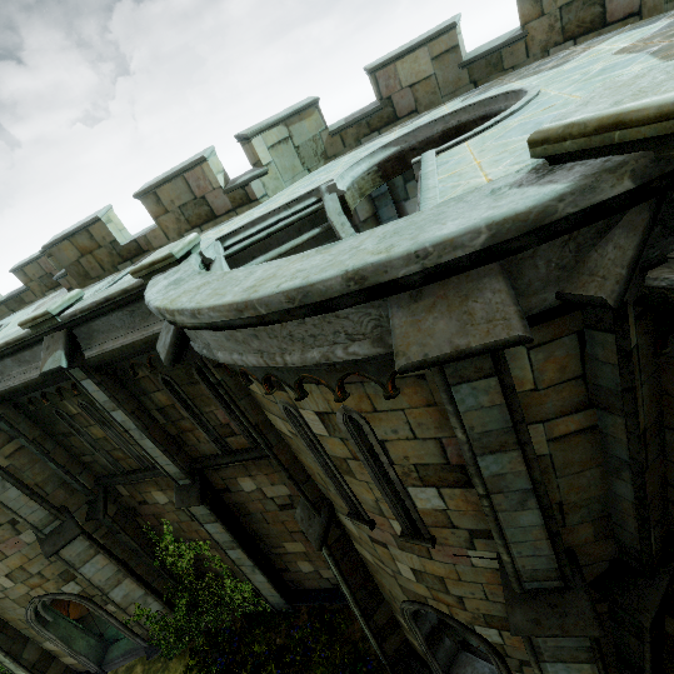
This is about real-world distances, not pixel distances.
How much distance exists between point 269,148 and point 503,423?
8886 millimetres

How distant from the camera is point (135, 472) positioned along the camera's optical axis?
10744mm

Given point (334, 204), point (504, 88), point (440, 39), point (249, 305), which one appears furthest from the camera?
point (440, 39)

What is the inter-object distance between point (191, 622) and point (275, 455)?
9.84 metres

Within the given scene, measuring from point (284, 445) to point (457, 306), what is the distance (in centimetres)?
455

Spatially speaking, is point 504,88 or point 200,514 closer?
point 504,88

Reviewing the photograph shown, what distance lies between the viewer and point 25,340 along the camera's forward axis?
8.42 m

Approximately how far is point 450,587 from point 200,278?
19.0 ft

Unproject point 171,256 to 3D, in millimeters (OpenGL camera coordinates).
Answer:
(-2637, 1262, -6498)

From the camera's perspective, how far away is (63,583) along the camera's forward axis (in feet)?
37.3

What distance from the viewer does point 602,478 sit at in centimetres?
414

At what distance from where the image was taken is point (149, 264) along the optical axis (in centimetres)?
665

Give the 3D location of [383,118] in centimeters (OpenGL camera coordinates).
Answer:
(120, 564, -1069)

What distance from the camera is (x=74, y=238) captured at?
11316 mm

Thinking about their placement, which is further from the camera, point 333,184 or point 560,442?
point 333,184

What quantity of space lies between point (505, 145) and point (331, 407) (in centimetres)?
336

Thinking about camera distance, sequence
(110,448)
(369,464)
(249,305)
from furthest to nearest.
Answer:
(110,448) → (369,464) → (249,305)

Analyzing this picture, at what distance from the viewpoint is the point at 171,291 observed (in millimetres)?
5034

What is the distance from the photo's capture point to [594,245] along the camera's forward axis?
2.69 m

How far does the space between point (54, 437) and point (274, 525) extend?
6.38 meters

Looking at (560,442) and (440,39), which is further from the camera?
(440,39)

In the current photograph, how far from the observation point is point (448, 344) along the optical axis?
2.73 metres

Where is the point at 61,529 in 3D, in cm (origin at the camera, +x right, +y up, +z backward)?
(-750, -527, -1071)
